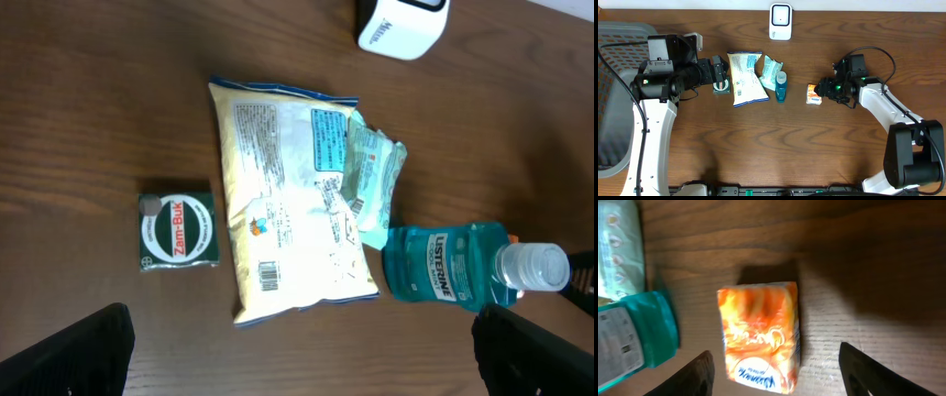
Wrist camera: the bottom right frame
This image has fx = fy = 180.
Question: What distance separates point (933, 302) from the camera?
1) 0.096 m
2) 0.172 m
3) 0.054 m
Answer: 1

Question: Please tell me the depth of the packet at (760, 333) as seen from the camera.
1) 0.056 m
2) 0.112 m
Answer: 2

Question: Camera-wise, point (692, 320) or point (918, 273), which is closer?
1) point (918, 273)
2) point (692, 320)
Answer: 1

